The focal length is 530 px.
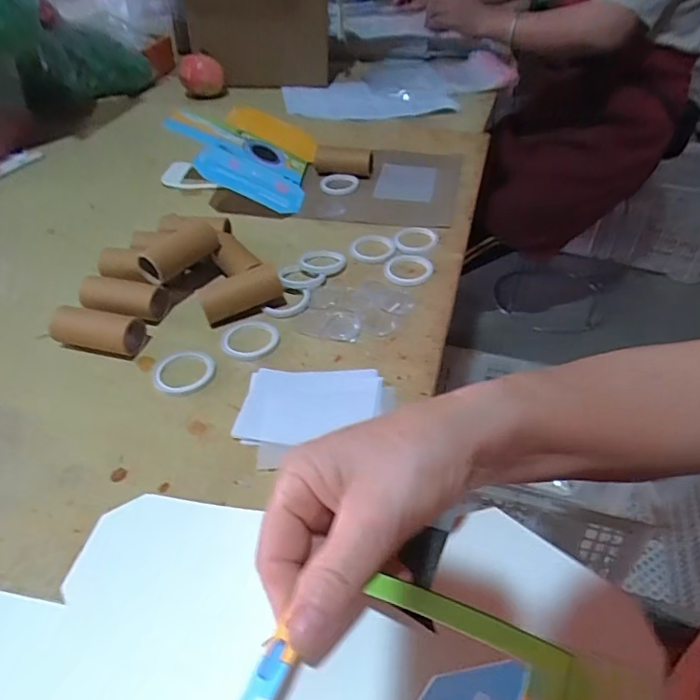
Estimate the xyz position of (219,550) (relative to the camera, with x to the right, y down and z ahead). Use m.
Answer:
(-0.078, 0.119, 0.315)

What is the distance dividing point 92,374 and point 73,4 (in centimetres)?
114.7

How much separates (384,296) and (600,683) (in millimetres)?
349

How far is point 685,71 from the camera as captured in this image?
1.186 meters

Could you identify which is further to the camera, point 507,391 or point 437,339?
point 437,339

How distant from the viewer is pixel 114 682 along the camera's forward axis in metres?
0.264

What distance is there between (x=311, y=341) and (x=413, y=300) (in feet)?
0.343

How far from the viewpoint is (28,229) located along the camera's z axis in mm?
610

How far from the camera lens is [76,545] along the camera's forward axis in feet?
1.055

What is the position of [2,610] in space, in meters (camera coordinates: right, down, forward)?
(-0.192, 0.144, 0.292)

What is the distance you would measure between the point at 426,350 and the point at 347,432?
0.695 feet

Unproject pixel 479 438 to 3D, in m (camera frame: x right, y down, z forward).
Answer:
(0.058, 0.040, 0.237)

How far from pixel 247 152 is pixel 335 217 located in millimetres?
147

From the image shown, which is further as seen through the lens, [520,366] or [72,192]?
[520,366]

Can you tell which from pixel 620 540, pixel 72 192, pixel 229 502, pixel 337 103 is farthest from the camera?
pixel 337 103

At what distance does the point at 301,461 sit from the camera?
23.2cm

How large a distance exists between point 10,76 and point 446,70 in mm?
746

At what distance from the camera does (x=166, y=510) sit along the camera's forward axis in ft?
1.093

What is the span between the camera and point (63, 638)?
0.280 m

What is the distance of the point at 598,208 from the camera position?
4.327 feet

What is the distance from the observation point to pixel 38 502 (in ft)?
1.137

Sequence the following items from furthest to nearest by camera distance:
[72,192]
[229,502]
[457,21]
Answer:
[457,21] → [72,192] → [229,502]

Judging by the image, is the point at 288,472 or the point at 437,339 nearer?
the point at 288,472
